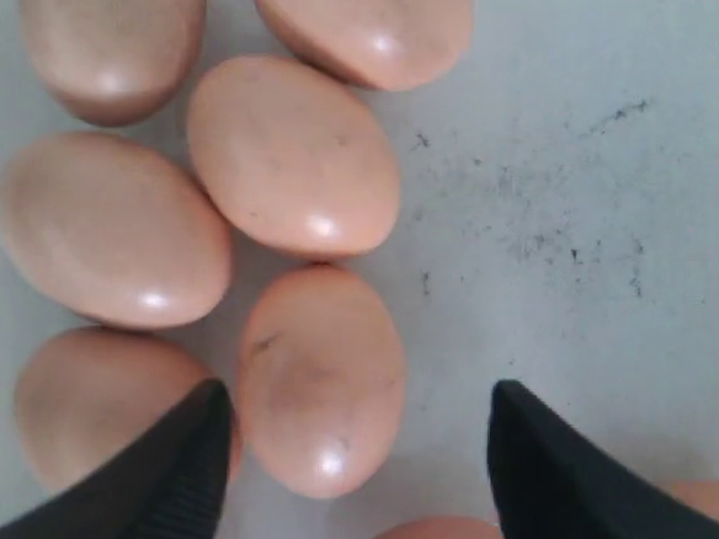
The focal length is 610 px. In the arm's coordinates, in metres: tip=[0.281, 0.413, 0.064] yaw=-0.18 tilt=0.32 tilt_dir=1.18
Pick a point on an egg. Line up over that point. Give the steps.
Egg: at (294, 163)
Where the gripper would land: (357, 394)
Error right in the image ≈ -0.016 m
Error up in the image ≈ 0.053 m
Image right, in the arm's axes = (cos(yaw), sin(yaw)) = (cos(-0.18), sin(-0.18)) = (0.984, -0.179)
Image up, in the arm's axes = (-sin(yaw), cos(yaw)) = (0.179, 0.984)
Move = error right * image right + error up * image up = -0.016 * (0.984, -0.179) + 0.053 * (0.179, 0.984) = (-0.006, 0.055) m
Target = tip + move = (0.281, 0.413) + (-0.006, 0.055) = (0.275, 0.468) m
Distance to move = sqrt((-0.006)^2 + 0.055^2) = 0.055 m
Lined up before moving (within 0.02 m)? 0.055 >= 0.02, so no
